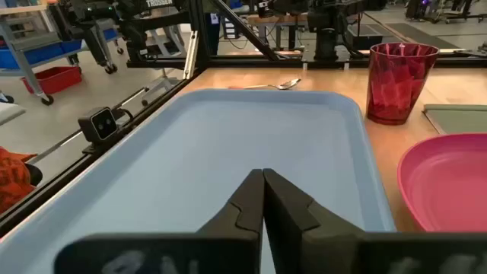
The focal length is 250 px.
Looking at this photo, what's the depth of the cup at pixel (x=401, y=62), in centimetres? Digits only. 35
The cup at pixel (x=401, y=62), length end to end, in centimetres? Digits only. 13
